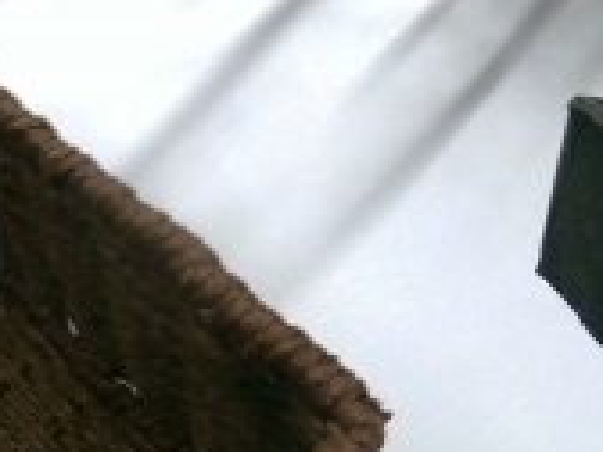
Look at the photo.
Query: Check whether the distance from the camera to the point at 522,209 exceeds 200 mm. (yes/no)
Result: yes
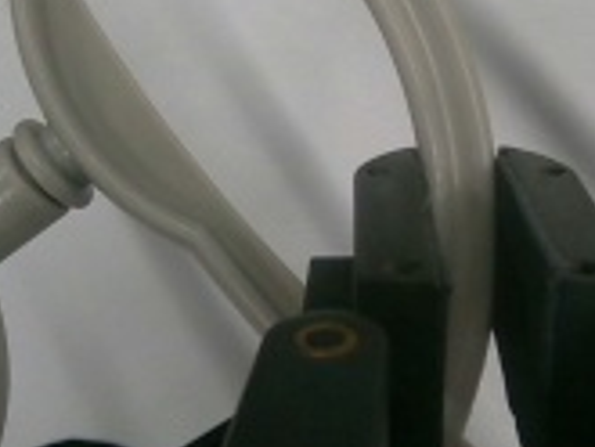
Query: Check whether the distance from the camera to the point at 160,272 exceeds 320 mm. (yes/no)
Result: no
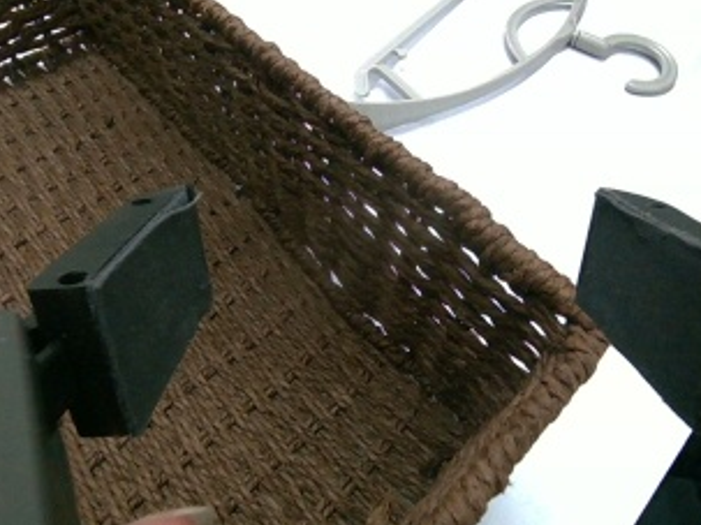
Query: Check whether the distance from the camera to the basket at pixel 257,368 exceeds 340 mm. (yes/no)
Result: no
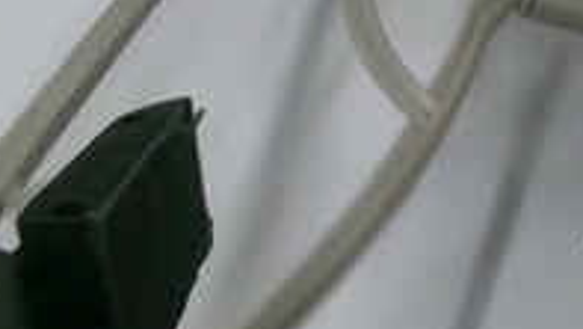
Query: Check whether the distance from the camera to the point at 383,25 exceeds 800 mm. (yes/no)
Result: no
